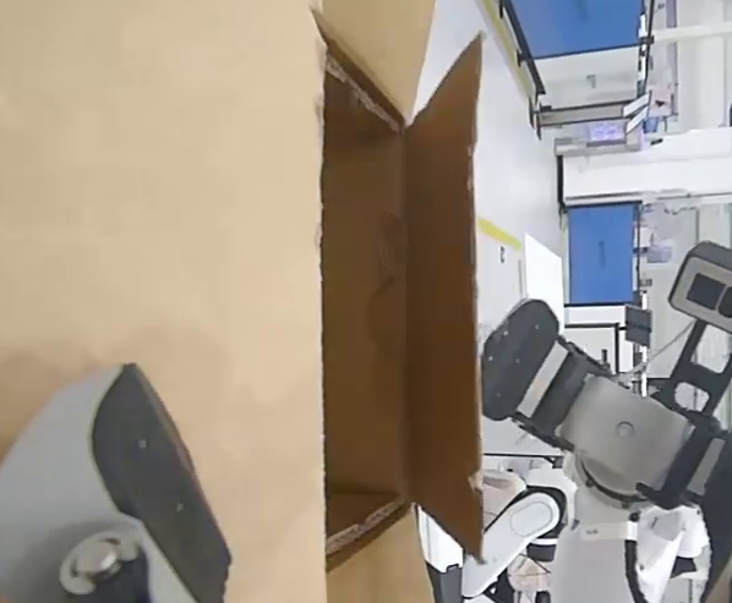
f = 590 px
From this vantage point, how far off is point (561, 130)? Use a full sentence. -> Seen from the camera, point (561, 130) lies at a depth of 5721 millimeters.
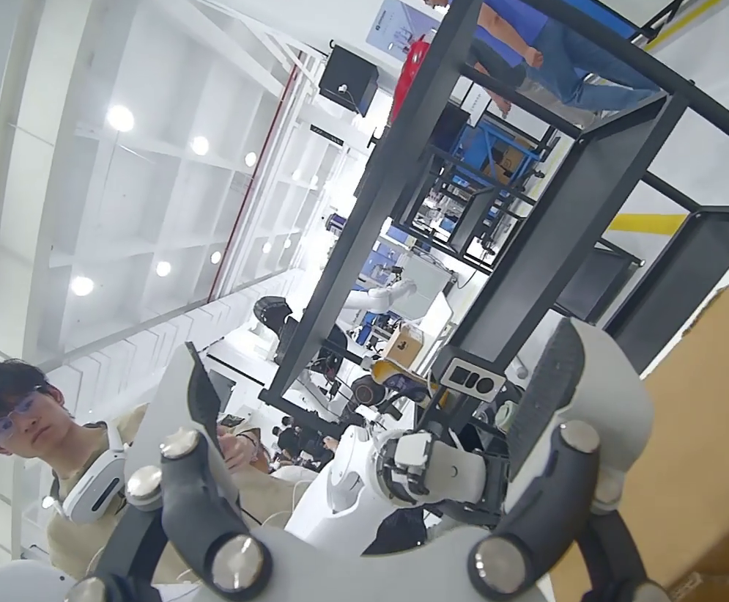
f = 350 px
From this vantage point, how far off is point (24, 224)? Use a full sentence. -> Seen from the camera, point (24, 224) lies at a depth of 3401 millimeters.
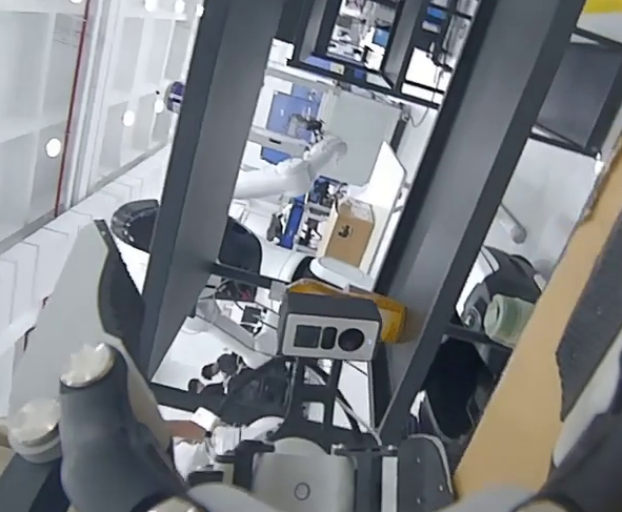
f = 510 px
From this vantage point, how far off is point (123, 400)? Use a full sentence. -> Seen from the camera, point (123, 400) lies at a depth of 84 millimeters.
